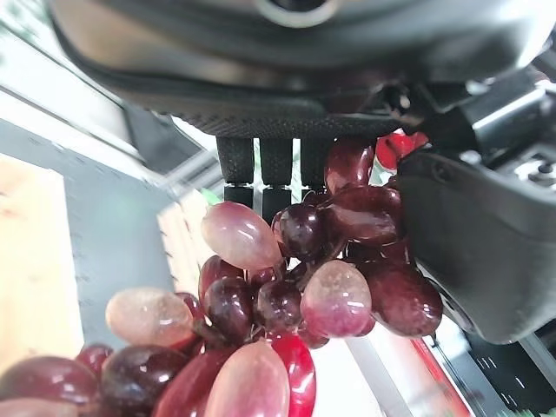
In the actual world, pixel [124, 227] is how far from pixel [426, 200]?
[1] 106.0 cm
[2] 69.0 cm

[2] 69.0 cm

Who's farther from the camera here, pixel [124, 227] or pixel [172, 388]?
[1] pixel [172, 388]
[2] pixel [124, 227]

[2] pixel [124, 227]

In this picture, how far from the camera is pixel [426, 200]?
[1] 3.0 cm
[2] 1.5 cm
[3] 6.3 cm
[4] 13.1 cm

[3] 6.3 cm

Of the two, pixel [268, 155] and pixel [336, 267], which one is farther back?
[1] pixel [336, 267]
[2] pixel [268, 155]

[2] pixel [268, 155]

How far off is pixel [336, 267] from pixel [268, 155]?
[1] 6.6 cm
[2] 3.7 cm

[1] 6.6 cm

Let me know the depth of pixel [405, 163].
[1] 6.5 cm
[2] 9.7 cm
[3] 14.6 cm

[1] 6.5 cm

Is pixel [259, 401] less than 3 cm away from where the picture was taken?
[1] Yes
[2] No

[2] No

